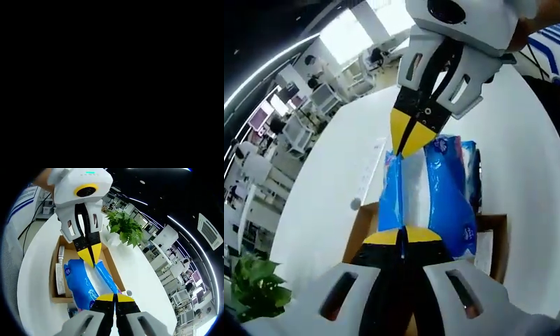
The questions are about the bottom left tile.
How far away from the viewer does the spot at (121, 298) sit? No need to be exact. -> 9 centimetres
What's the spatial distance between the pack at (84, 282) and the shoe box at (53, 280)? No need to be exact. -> 16 centimetres
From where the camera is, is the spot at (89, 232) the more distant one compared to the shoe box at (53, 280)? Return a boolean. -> false
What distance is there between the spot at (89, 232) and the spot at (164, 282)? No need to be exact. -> 283 centimetres
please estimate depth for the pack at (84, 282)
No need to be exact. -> 12 centimetres
